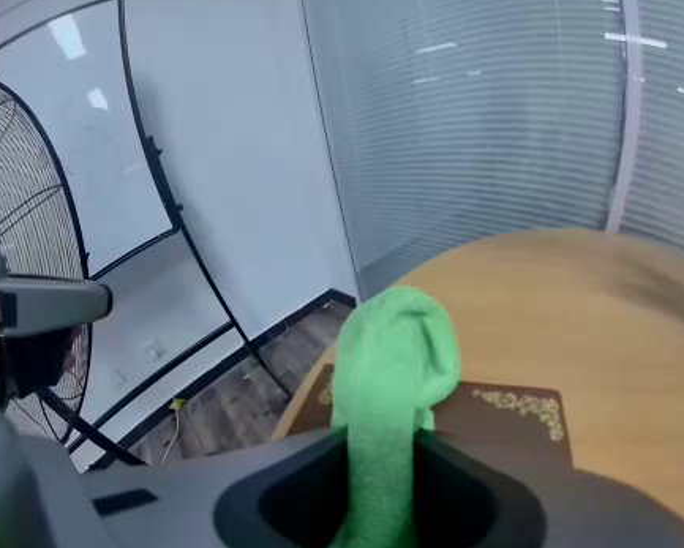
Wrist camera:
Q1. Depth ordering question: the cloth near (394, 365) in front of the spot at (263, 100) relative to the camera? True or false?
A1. True.

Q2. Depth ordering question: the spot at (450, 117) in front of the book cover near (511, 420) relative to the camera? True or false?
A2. False.

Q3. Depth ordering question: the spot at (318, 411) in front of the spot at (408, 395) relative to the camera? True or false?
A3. False.

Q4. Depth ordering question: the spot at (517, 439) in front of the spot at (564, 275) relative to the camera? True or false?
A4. True.

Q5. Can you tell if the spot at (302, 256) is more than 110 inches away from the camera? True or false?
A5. False.

